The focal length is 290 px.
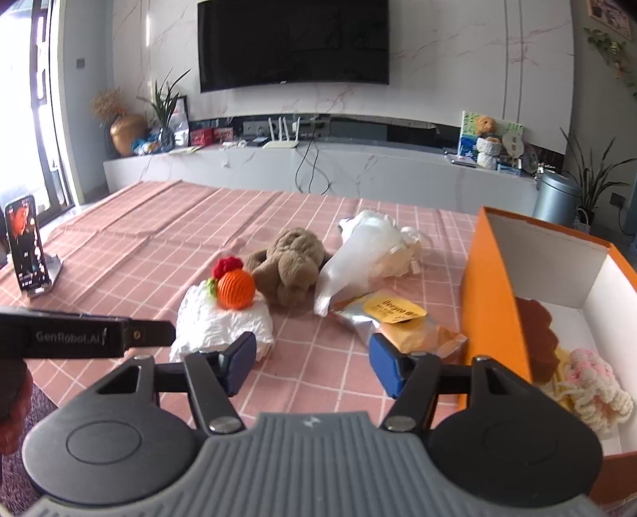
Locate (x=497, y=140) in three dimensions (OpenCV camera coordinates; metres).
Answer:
(1.007, -0.704, 1.299)

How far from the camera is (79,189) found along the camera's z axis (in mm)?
1923

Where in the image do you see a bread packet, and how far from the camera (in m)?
(402, 321), 0.259 m

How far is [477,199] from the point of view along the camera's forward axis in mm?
1413

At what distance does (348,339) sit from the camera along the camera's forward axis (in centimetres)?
29.9

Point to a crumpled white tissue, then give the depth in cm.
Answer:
[223,321], 27.8 cm

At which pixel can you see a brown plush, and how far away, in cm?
(290, 265), 30.4 cm

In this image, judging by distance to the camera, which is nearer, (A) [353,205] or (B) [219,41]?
(A) [353,205]

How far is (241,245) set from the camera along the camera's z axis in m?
0.455

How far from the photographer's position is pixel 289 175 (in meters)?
1.644

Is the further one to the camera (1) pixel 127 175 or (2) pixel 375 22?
(1) pixel 127 175

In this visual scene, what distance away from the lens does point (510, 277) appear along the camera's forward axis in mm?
328

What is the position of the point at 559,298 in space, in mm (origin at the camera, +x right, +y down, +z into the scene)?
(342, 42, 309)

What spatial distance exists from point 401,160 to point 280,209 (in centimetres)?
109.5

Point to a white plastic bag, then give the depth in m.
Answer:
(362, 247), 0.339 m

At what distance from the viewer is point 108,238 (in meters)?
0.501

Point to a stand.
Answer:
(51,270)

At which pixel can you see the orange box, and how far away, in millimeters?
(494, 301), 199 millimeters

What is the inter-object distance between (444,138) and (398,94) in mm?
374

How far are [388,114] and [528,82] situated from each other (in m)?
0.927

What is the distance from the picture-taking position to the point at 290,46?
135.9cm

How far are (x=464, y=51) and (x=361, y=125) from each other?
80.6cm

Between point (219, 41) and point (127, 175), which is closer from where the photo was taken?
point (219, 41)
